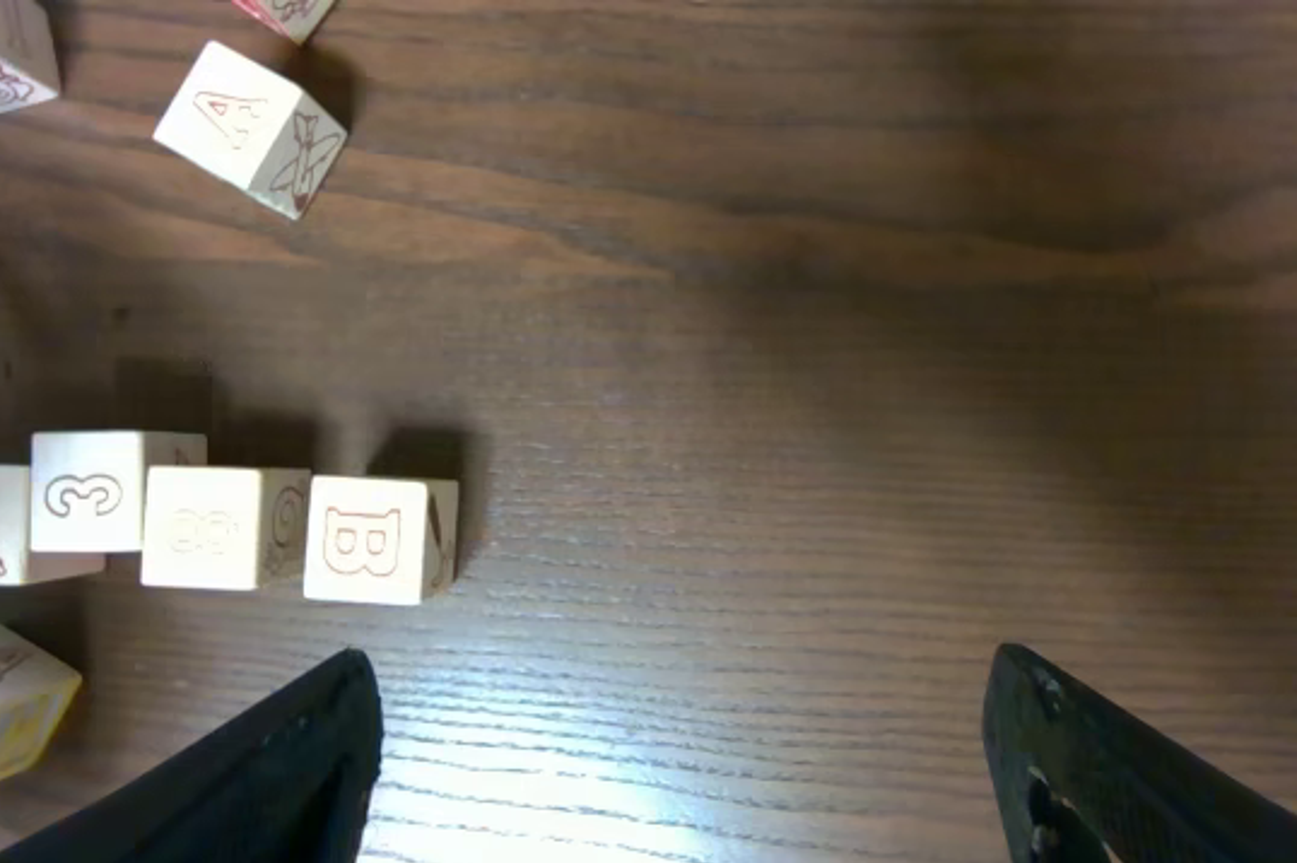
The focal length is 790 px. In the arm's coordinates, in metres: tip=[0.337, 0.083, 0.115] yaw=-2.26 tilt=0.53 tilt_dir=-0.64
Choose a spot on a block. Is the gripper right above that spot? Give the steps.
Block: at (244, 121)
Where the gripper would land: (682, 599)
Offset right in the picture ≈ -0.112 m
Offset up in the picture ≈ 0.123 m
Picture right, in the arm's axes = (cos(yaw), sin(yaw)) = (cos(-2.26), sin(-2.26)) = (-0.636, -0.772)
Picture up, in the arm's axes = (-sin(yaw), cos(yaw)) = (0.772, -0.636)
Move = offset right × picture right + offset up × picture up = -0.112 × (-0.636, -0.772) + 0.123 × (0.772, -0.636) = (0.166, 0.008) m
Target = tip + move = (0.337, 0.083) + (0.166, 0.008) = (0.503, 0.091) m
Distance to move = √(0.166² + 0.008²) = 0.166 m
Lined up (within 0.02 m)? 0.166 ≥ 0.02, so no
